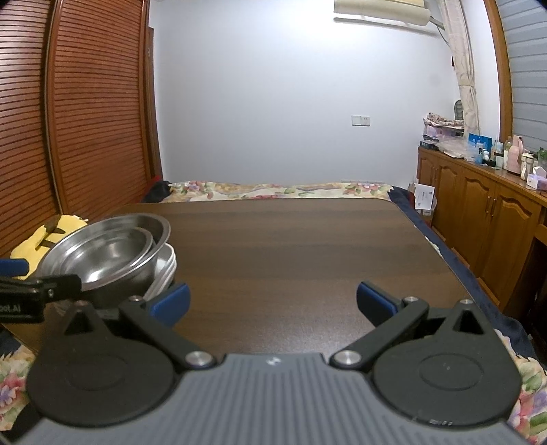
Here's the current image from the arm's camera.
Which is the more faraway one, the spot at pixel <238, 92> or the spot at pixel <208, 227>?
spot at pixel <238, 92>
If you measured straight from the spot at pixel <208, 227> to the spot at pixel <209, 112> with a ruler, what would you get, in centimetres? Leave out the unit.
195
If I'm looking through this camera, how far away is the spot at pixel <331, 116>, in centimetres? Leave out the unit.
195
